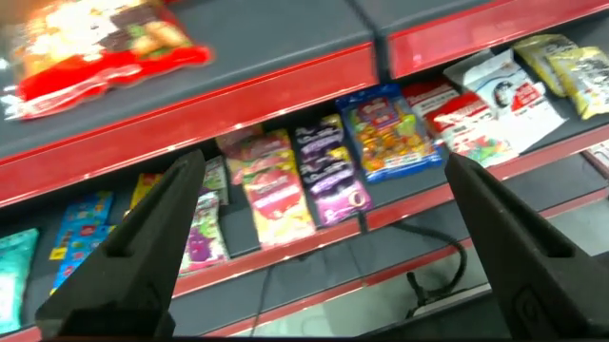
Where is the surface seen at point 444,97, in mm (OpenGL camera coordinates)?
(331, 185, -725)

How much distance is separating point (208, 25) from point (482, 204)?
0.327 metres

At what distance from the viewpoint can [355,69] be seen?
0.969 feet

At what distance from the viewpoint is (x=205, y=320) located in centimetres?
94.2

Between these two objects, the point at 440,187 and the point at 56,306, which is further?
the point at 440,187

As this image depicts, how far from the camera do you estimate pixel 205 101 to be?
0.279 m

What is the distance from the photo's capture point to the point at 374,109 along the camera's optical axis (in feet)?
2.356

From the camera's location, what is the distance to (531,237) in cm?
8.6

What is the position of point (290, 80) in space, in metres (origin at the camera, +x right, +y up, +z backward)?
(-0.010, 0.088, -0.287)

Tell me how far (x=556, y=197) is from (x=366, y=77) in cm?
107.5

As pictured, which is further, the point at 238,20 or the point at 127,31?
the point at 238,20

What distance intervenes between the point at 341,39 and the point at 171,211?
248 mm

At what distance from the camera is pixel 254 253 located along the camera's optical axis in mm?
638

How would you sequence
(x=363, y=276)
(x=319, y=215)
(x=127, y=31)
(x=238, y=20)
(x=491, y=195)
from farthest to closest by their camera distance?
1. (x=363, y=276)
2. (x=319, y=215)
3. (x=238, y=20)
4. (x=127, y=31)
5. (x=491, y=195)

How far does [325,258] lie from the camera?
99.7 centimetres

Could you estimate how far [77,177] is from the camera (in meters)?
0.294

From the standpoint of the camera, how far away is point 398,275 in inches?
40.04

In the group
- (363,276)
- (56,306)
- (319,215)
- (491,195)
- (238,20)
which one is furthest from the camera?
(363,276)

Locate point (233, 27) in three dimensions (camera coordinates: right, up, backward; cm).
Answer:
(-7.1, 15.5, -32.3)

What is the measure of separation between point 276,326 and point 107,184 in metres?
0.649

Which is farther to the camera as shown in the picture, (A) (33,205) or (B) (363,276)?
(B) (363,276)

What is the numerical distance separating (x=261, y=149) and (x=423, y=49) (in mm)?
479

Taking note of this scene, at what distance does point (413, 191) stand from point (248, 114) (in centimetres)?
45.9
